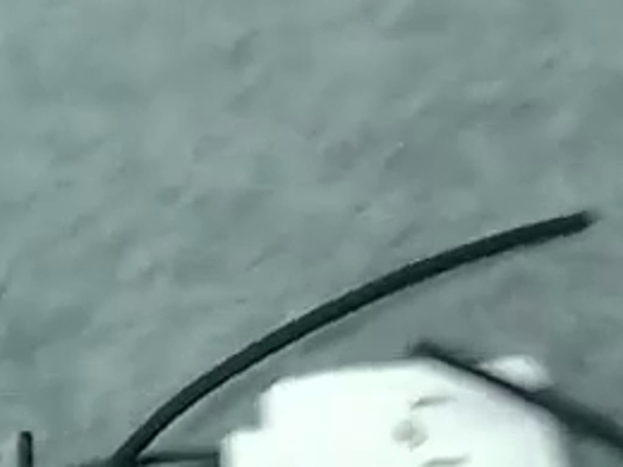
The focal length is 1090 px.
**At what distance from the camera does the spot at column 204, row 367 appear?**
21.4 cm

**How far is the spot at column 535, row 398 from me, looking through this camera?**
19.8 cm

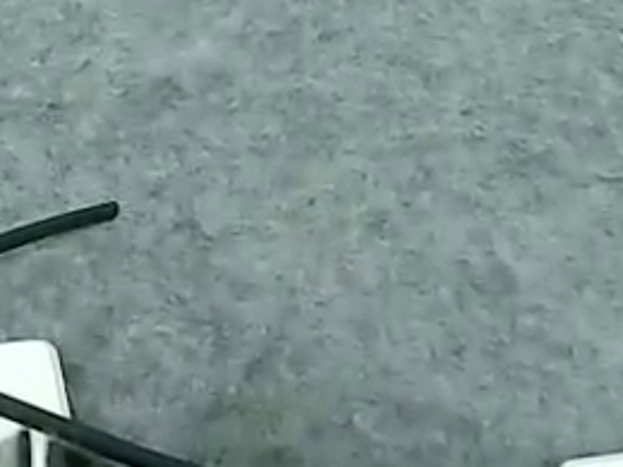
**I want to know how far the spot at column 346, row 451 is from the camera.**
21.6 cm

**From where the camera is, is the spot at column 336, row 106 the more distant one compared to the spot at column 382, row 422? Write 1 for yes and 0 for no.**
1

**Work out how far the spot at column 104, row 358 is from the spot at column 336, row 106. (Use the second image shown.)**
8.4 cm

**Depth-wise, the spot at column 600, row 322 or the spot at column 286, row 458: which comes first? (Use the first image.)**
The spot at column 286, row 458

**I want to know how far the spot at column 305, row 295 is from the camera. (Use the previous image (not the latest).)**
22.5 cm

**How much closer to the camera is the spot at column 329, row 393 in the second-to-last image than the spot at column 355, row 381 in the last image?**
3.2 cm

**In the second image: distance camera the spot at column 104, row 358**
21.5 cm

